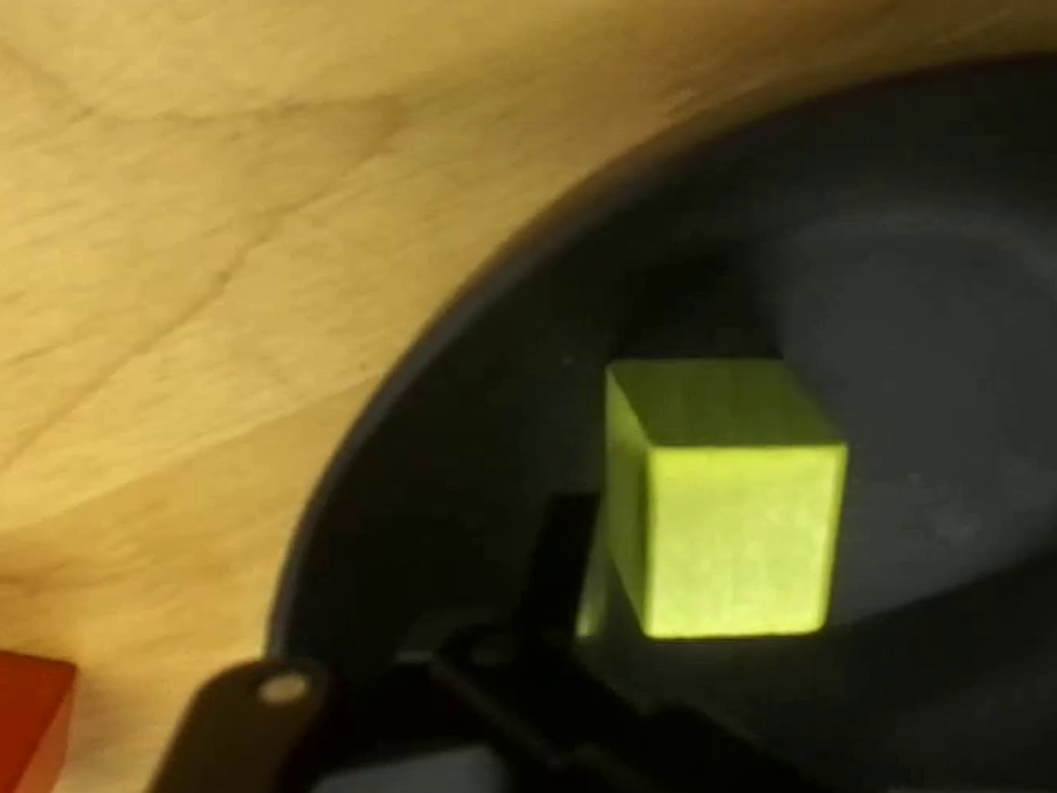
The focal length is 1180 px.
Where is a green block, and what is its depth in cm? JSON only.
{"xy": [722, 442], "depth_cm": 16.5}
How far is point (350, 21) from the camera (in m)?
0.16
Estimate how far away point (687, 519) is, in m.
0.17
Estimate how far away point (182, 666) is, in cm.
21.5
